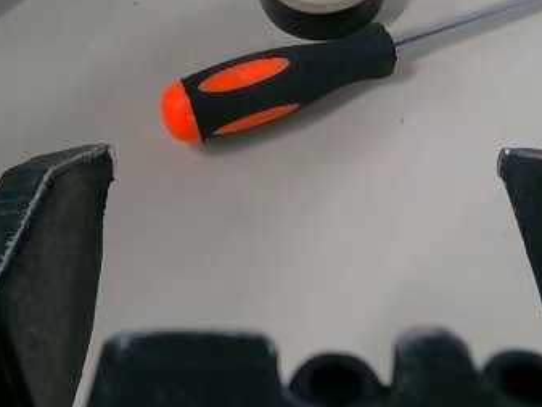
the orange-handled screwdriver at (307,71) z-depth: 8.7in
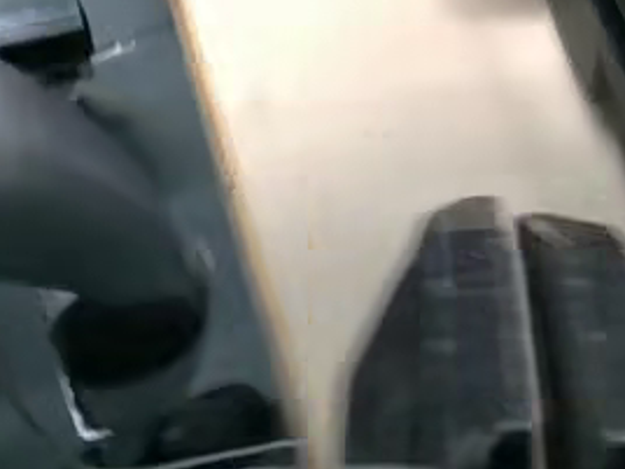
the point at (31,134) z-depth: 16.9in
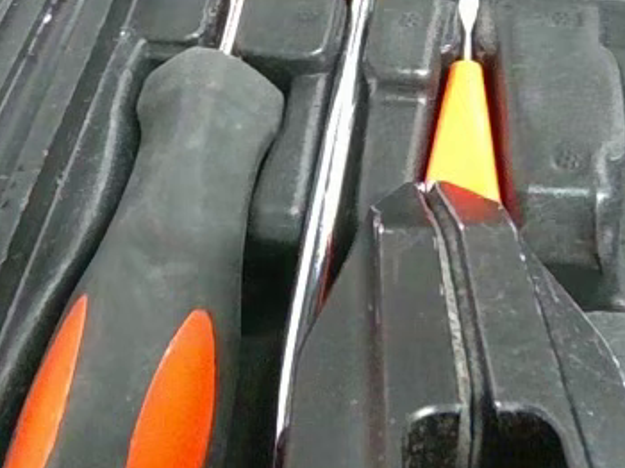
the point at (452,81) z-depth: 4.4in
